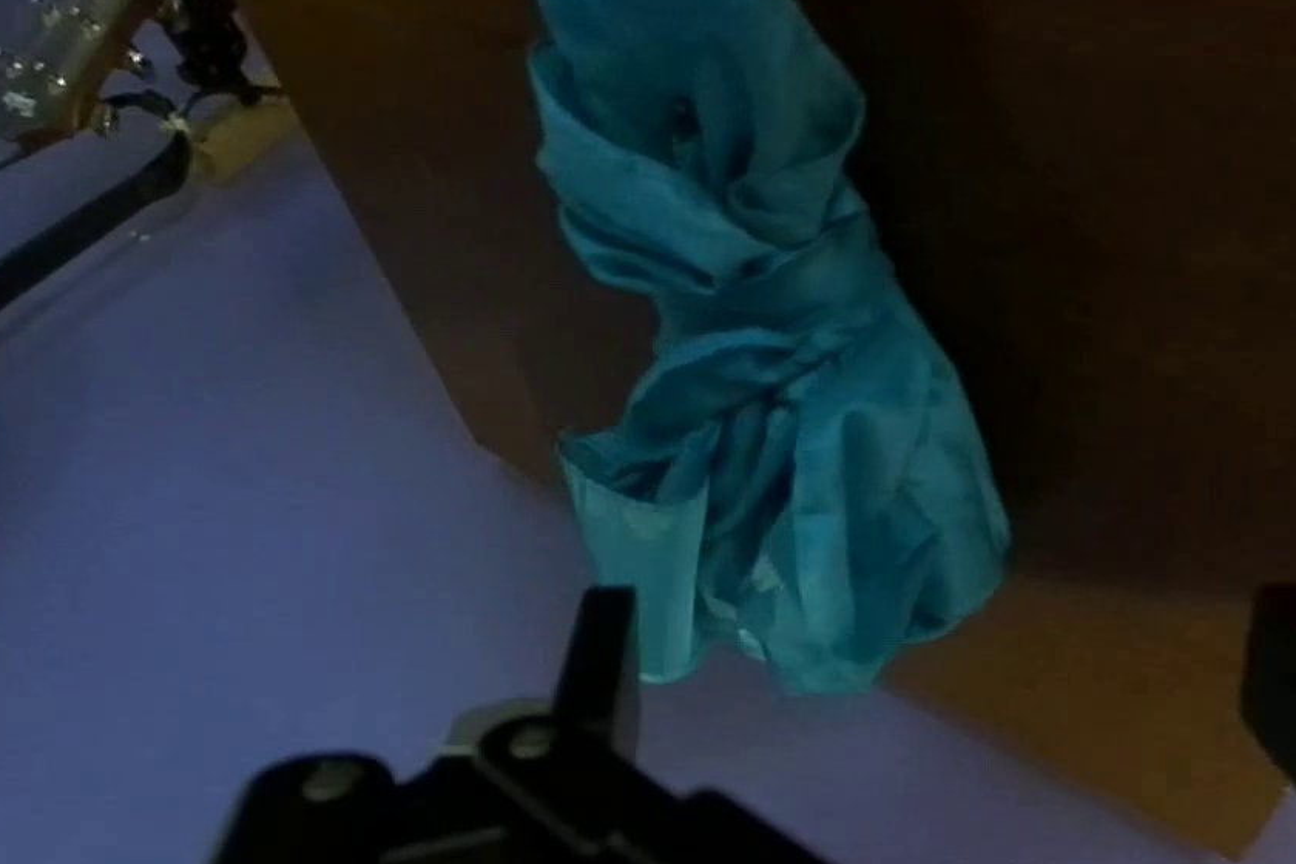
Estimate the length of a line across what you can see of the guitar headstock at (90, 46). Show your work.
Actual size ≈ 5.7 cm
Opposite edges: (38, 17), (124, 65)
Size in pixels = √((124 - 38)² + (65 - 17)²) = 98 px
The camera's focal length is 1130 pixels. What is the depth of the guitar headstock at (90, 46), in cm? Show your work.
Depth = focal length × actual size / size in pixels = 1130 × 5.7 / 98 = 65.7 cm
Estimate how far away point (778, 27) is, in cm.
17.6
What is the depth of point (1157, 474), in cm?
25.2
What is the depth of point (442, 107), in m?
0.323
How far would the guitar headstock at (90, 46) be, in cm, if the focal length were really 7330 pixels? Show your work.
Depth = focal length × actual size / size in pixels = 7330 × 5.7 / 98 = 426.3 cm
